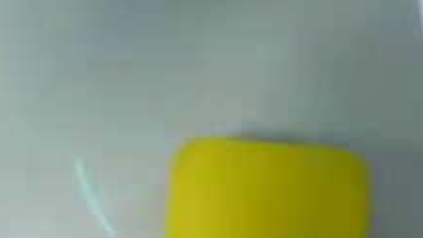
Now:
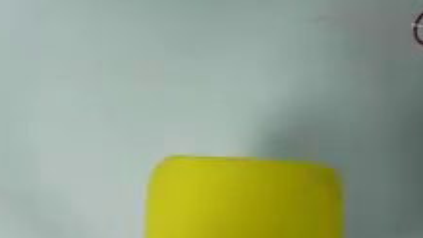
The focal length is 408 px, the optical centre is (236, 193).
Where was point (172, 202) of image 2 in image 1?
moved
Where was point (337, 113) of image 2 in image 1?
[118, 16]
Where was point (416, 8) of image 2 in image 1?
out of view
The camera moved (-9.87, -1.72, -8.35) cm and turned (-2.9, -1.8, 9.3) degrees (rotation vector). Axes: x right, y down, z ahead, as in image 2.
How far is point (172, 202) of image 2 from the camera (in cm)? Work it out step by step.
Same point in image 1: it moved, so can't triangulate
Estimated depth ≈ 9.3 cm
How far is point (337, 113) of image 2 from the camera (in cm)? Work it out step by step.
Same point in image 1: (118, 16)
Lens distortion: too large to triangulate
Estimated depth ≈ 20.7 cm
